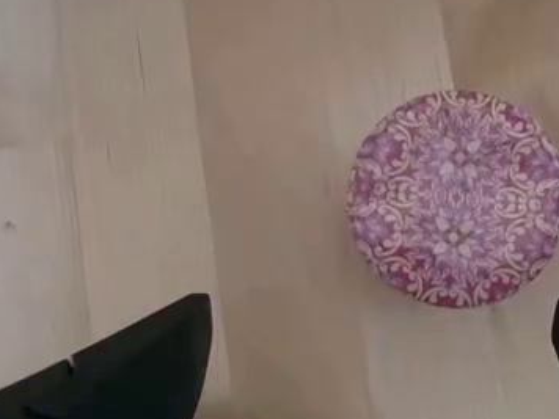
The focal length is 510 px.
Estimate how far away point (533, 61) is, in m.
0.19
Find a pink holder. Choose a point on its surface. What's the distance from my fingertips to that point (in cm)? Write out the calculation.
Where the fingertips would meet: pixel (390, 321), depth ≈ 10.9 cm
Pink holder: pixel (459, 196), depth ≈ 14.4 cm
Ahead = object depth - fingertip depth = 14.4 - 10.9 = 3.5 cm
Right of the fingertips ≈ 2.3 cm
Down from the fingertips ≈ -2.9 cm
Total distance = √(ahead² + right² + down²) = √(3.5² + 2.3² + (-2.9)²) = 5.1 cm
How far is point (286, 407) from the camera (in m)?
0.18
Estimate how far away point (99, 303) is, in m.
0.18
